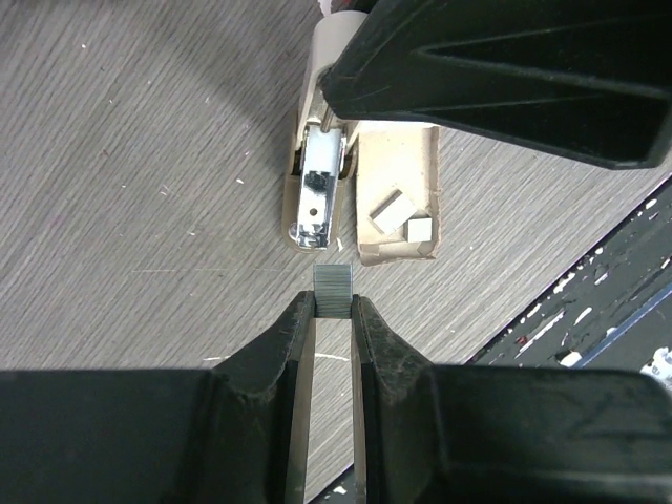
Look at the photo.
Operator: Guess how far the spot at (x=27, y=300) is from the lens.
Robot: ~19.7 cm.
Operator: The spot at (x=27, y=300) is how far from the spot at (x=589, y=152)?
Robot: ~23.5 cm.
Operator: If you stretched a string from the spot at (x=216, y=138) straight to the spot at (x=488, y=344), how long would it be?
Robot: ~19.4 cm.
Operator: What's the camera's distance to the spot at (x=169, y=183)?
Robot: ~18.5 cm.
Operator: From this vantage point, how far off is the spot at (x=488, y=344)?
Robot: ~25.1 cm.
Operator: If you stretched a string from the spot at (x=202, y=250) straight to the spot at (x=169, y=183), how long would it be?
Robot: ~3.5 cm.
